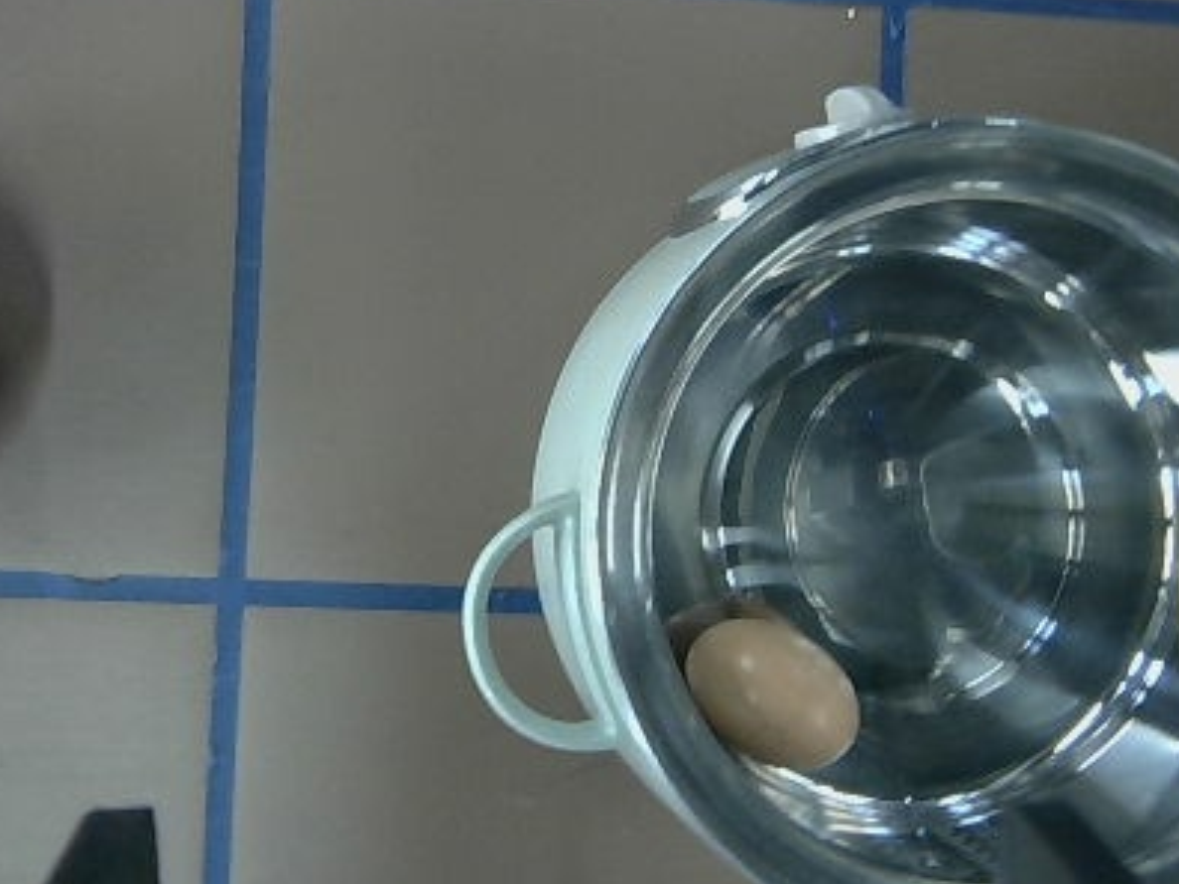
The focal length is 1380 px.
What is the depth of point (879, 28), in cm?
52.9
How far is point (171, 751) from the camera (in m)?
0.498
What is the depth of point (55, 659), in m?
0.498
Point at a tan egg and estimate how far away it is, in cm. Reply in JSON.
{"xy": [775, 697], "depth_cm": 43.7}
